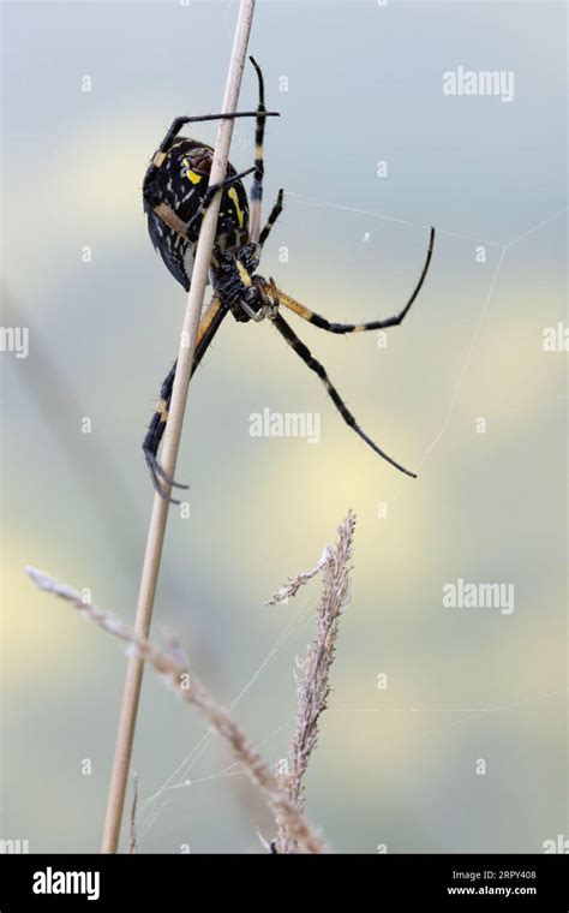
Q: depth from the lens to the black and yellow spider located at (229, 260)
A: 17.7 cm.
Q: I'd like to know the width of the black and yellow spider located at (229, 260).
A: 3.2 cm.
